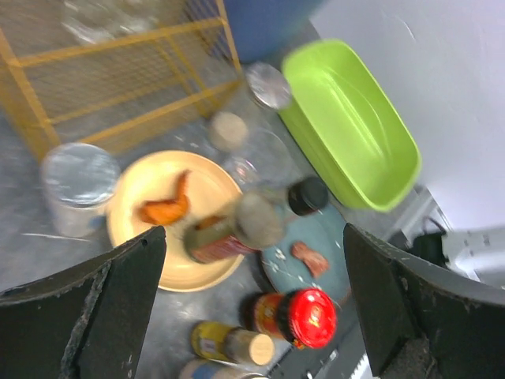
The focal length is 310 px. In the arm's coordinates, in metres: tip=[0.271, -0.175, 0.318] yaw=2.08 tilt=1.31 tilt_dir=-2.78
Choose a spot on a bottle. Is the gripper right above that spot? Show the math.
Bottle: at (253, 223)
Going straight down, the gripper lands at: (139, 288)
Gap right in the picture ≈ 0.068 m
Gap up in the picture ≈ 0.047 m
Picture right, in the arm's axes = (cos(yaw), sin(yaw)) = (cos(2.08), sin(2.08)) = (-0.487, 0.873)
Picture up, in the arm's axes = (-sin(yaw), cos(yaw)) = (-0.873, -0.487)
Move = gap right × picture right + gap up × picture up = 0.068 × (-0.487, 0.873) + 0.047 × (-0.873, -0.487) = (-0.074, 0.036) m
Target = tip + move = (0.271, -0.175) + (-0.074, 0.036) = (0.197, -0.139) m
Distance to move = √((-0.074)² + 0.036²) = 0.082 m
Lined up (within 0.02 m)? 0.082 ≥ 0.02, so no
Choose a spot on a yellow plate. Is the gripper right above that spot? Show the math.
Yellow plate: at (150, 178)
Going straight down, the gripper lands at: (139, 288)
Gap right in the picture ≈ -0.009 m (as if seen from straight overhead; perspective puts the point's pixel right of the landing spot)
Gap up in the picture ≈ 0.148 m
Picture right, in the arm's axes = (cos(yaw), sin(yaw)) = (cos(2.08), sin(2.08)) = (-0.487, 0.873)
Picture up, in the arm's axes = (-sin(yaw), cos(yaw)) = (-0.873, -0.487)
Move = gap right × picture right + gap up × picture up = -0.009 × (-0.487, 0.873) + 0.148 × (-0.873, -0.487) = (-0.125, -0.080) m
Target = tip + move = (0.271, -0.175) + (-0.125, -0.080) = (0.146, -0.255) m
Distance to move = √((-0.125)² + (-0.080)²) = 0.148 m
Lined up (within 0.02 m)? 0.148 ≥ 0.02, so no
